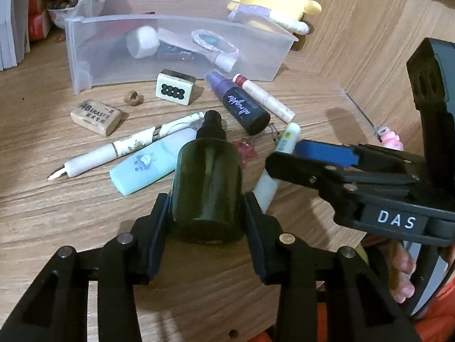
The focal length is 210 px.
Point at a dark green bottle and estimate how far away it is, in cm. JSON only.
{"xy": [207, 189], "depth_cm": 10.0}
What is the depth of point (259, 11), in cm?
31.6
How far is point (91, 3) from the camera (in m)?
0.207
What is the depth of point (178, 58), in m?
0.200
